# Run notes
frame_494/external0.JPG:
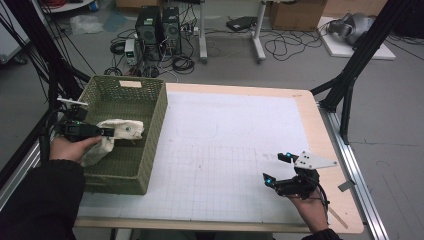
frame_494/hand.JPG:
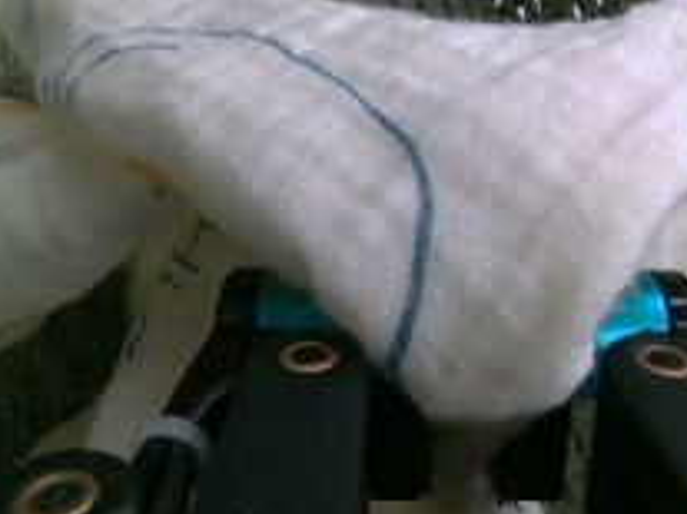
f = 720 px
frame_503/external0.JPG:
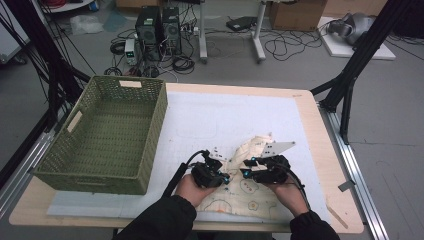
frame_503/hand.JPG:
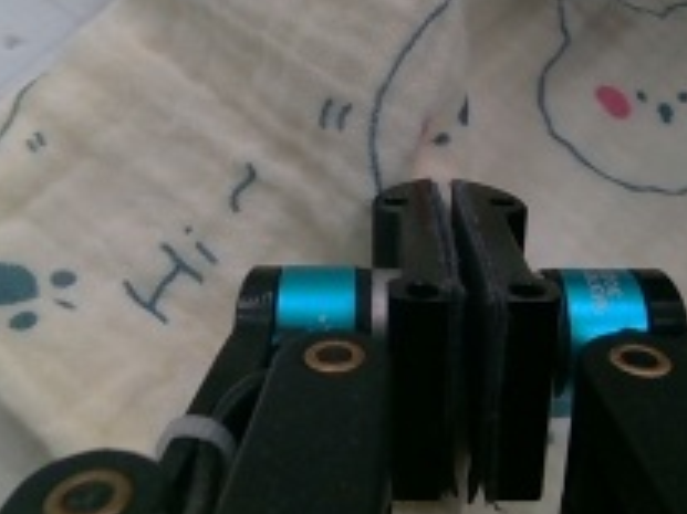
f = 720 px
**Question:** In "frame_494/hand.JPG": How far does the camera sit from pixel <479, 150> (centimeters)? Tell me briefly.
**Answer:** Around 7.6 cm.

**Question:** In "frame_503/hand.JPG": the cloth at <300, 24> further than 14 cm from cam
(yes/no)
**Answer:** no

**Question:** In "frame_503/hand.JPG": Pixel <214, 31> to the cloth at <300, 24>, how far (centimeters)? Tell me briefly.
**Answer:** Just about 1.4 cm.

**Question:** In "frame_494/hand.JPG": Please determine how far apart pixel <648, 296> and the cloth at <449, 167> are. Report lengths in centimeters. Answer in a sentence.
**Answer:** That's roughly 3.0 cm.

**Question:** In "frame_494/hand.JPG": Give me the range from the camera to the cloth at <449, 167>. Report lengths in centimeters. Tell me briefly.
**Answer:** About 7.7 cm from the camera.

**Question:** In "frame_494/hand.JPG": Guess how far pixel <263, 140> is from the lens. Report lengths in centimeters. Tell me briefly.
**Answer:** 8.2 cm, roughly.

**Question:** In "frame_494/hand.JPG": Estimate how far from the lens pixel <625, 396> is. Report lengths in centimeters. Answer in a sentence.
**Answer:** It's 6.7 cm away.

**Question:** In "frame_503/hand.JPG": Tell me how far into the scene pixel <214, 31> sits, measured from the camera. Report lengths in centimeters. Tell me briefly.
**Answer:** Somewhere near 10.8 cm.

